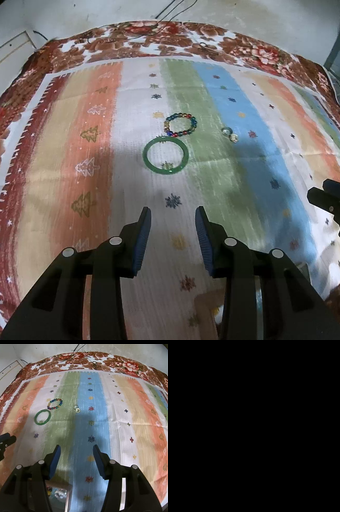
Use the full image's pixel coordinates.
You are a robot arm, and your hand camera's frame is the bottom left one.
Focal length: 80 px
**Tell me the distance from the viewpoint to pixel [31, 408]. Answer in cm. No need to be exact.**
Pixel [31, 408] has a depth from the camera of 31 centimetres.

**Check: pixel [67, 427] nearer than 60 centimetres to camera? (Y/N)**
Y

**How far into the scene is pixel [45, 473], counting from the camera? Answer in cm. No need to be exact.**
Pixel [45, 473] sits 6 centimetres from the camera.

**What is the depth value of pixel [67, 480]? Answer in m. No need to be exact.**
Pixel [67, 480] sits 0.18 metres from the camera.

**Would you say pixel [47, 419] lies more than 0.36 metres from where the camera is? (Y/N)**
N

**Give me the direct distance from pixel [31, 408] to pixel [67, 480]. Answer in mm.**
Going straight from pixel [31, 408] to pixel [67, 480] covers 337 millimetres.

